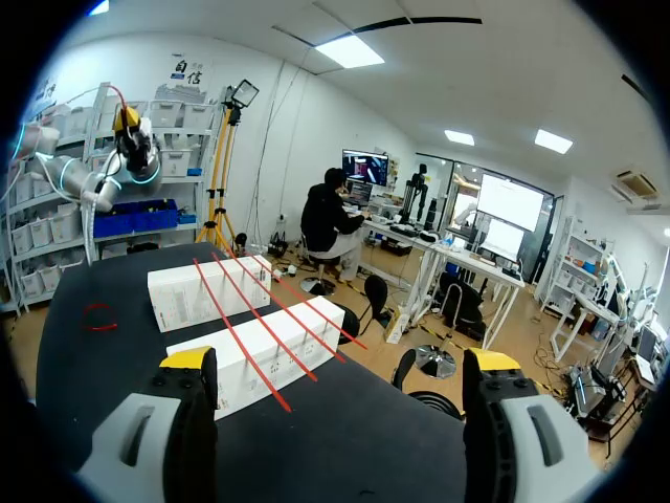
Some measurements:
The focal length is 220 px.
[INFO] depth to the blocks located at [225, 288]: 16.1 inches
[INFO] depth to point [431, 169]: 213.6 inches
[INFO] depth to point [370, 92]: 111.7 inches
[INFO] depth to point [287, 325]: 11.9 inches
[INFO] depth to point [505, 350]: 62.2 inches
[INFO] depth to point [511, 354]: 59.7 inches
